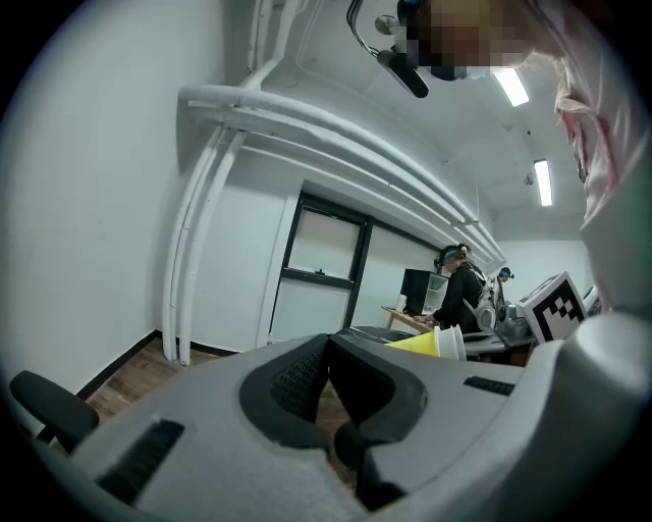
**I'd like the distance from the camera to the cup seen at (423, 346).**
0.14 m

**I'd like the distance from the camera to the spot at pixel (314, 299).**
1.72 m

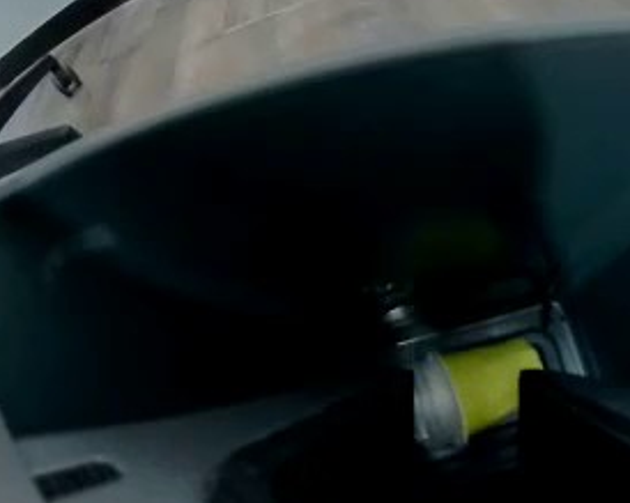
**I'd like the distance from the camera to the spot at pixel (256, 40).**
0.57 m

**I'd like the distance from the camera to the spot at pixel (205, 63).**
0.59 m

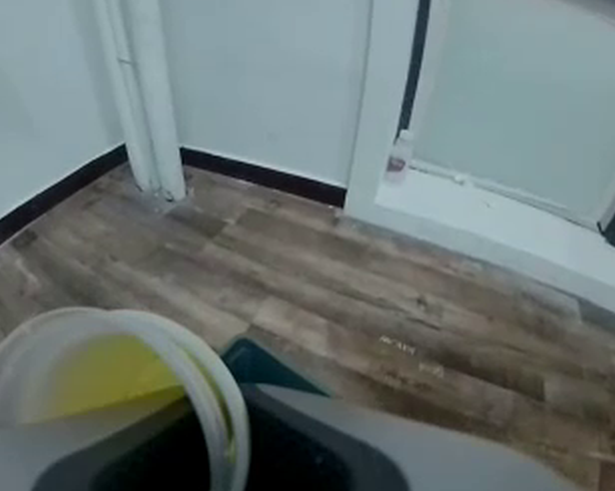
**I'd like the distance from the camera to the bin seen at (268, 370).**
0.37 m

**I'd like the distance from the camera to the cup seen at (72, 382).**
0.09 m

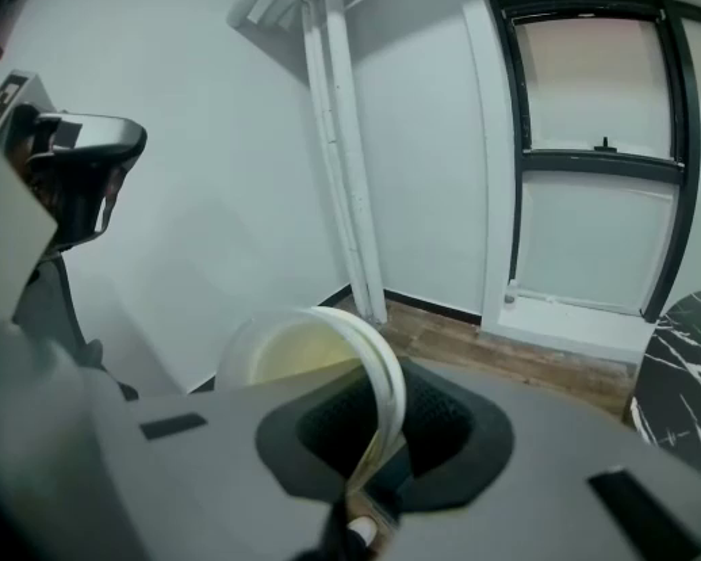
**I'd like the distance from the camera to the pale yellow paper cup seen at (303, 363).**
0.13 m

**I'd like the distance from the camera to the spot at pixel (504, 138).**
0.51 m

